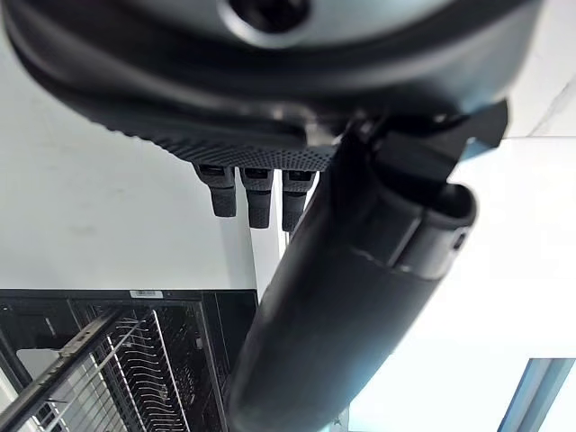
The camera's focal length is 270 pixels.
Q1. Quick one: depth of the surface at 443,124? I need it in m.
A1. about 0.053 m

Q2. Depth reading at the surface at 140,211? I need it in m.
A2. about 0.448 m

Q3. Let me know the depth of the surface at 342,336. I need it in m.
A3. about 0.063 m

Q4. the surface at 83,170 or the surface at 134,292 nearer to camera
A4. the surface at 83,170

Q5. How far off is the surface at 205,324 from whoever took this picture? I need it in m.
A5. about 0.525 m

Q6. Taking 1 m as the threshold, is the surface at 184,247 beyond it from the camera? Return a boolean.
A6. false

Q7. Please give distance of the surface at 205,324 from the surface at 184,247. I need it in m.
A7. about 0.165 m

